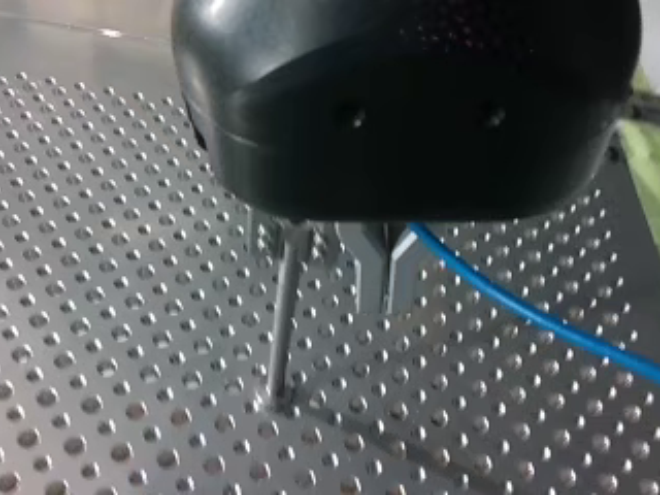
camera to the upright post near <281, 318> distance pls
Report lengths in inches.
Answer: The depth is 9.8 in.
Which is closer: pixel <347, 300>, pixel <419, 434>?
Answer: Pixel <419, 434> sits closer.
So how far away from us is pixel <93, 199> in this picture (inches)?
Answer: 14.6 in from the camera.
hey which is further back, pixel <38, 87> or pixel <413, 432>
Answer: Farther: pixel <38, 87>
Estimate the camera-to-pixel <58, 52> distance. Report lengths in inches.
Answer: Approximately 18.1 in.
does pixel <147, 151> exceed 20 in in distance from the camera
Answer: No
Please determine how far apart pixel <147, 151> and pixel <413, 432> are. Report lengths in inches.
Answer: About 9.5 in, straight-line.
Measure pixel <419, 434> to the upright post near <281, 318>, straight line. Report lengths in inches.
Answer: It's about 3.9 in.
